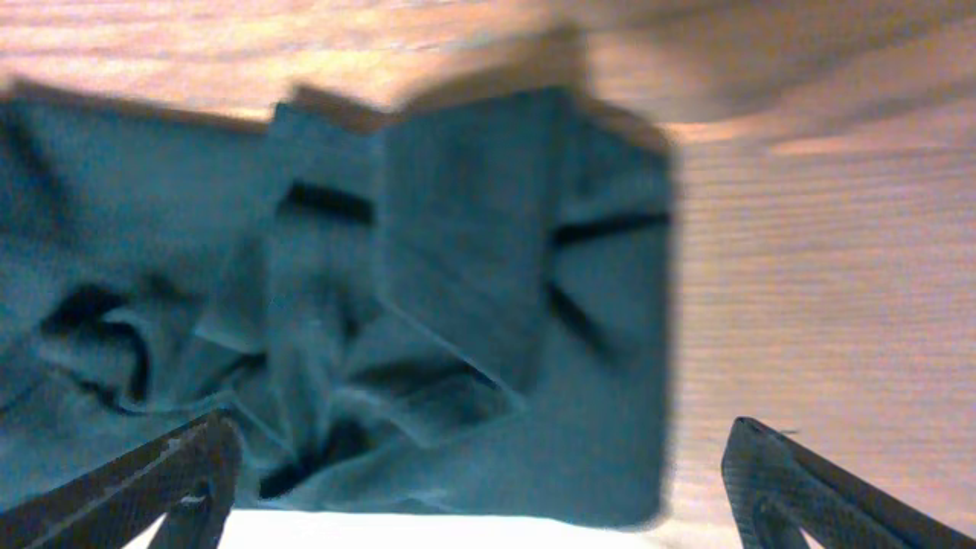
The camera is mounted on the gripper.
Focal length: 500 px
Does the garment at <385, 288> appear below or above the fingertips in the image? above
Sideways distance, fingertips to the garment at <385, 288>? 3.7cm to the left
